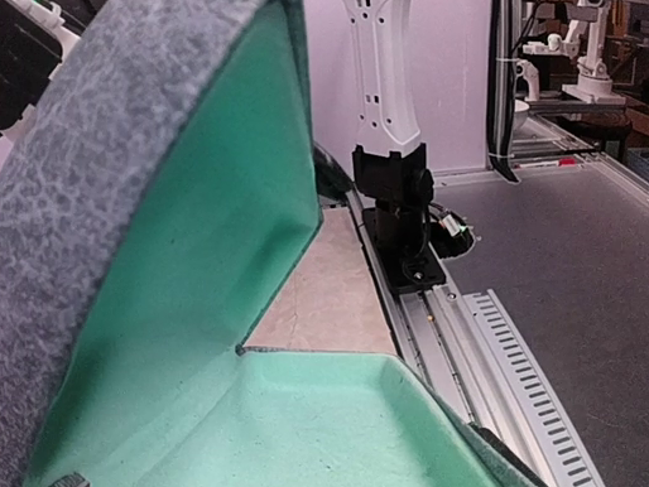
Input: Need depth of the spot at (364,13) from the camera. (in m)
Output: approx. 0.363 metres
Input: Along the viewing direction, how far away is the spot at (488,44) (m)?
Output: approx. 0.674 metres
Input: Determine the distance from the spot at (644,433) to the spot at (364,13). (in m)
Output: approx. 0.456 metres
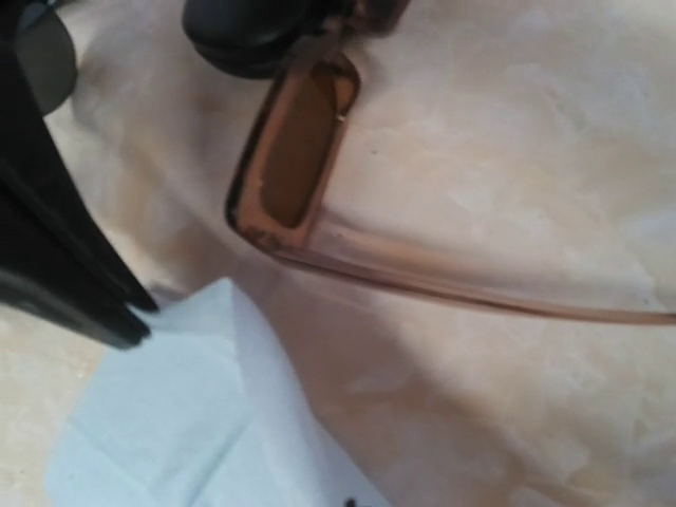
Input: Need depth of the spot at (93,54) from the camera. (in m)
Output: approx. 0.233 metres
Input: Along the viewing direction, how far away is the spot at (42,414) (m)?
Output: approx. 0.187 metres
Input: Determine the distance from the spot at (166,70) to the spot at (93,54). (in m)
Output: approx. 0.050 metres
